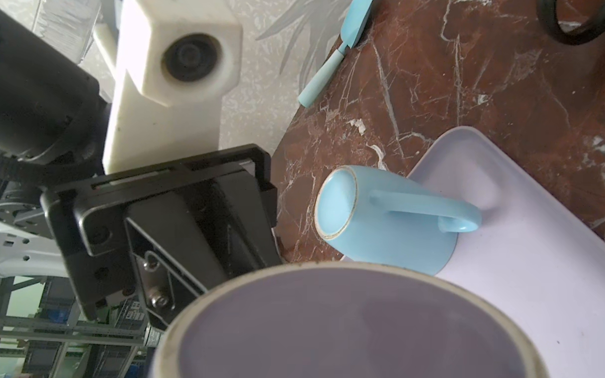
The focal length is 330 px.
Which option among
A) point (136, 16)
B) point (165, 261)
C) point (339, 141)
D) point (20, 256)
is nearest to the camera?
point (136, 16)

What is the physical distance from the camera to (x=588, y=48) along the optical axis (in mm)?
231

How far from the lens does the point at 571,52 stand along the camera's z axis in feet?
0.791

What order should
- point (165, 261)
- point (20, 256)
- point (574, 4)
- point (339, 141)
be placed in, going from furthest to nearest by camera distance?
point (339, 141) > point (20, 256) > point (574, 4) > point (165, 261)

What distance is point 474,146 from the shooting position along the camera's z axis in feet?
0.940

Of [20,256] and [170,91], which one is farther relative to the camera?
[20,256]

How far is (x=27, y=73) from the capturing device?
0.177 m

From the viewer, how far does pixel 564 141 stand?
0.226 meters

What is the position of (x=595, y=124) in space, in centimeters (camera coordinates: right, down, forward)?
(20.2, -4.1, 21.1)

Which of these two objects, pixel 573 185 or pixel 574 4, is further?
pixel 574 4

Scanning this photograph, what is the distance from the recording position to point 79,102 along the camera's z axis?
19.5cm

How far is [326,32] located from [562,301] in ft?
1.969

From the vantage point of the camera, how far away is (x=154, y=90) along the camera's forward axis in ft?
0.387

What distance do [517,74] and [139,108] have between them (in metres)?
0.290

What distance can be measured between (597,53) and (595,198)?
10.3 centimetres

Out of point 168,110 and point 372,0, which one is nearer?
point 168,110

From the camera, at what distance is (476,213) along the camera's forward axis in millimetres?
238

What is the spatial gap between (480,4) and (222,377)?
15.80 inches

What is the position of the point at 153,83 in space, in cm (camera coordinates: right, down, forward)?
(-4.7, -3.1, 11.6)

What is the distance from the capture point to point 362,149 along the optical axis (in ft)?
1.459

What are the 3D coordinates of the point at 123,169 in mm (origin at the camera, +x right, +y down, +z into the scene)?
(-78, -8, 160)

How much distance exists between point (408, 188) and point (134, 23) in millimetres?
204

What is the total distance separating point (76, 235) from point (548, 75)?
0.322 metres
